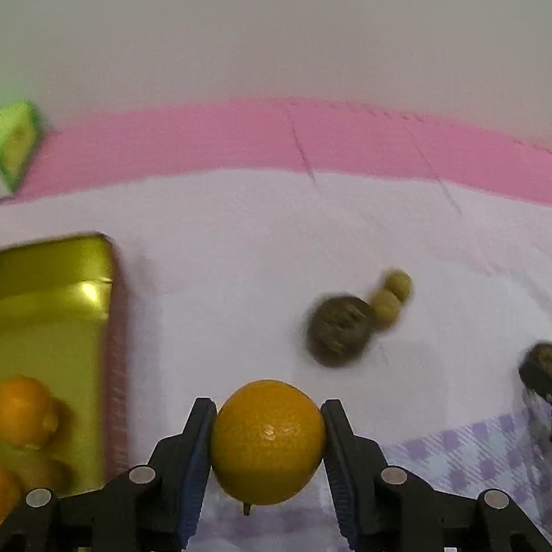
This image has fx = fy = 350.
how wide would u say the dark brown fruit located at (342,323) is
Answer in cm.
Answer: 3.6 cm
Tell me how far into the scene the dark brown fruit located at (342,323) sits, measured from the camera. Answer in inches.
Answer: 7.8 in
